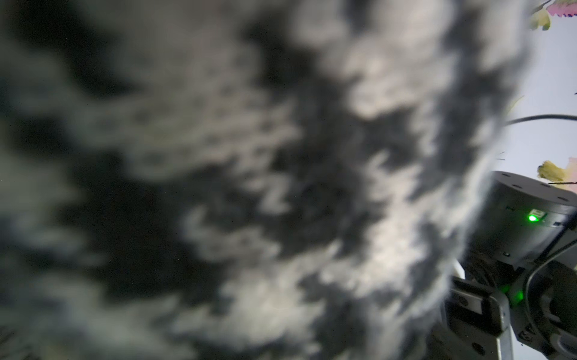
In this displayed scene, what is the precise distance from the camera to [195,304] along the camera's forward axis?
41 mm

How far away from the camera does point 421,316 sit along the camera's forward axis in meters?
0.06

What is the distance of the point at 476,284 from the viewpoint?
15.2 cm

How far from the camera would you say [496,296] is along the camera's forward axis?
0.14 m

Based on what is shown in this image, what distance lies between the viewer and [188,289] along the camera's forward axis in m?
0.04

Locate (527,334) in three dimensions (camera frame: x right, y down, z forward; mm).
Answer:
(199, 119, 168)

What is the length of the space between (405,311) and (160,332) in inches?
2.35

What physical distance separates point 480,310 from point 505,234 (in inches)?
2.38

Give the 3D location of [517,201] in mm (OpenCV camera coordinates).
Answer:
(170, 13, 151)

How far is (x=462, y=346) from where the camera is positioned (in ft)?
0.20

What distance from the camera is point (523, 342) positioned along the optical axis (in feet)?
0.56

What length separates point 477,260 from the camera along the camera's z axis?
0.17 meters

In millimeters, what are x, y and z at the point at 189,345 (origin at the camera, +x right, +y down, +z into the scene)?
(-21, 31, 41)

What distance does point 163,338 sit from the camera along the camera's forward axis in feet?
0.13

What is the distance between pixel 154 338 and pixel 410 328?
64 mm

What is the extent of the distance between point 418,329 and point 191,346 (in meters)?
0.06
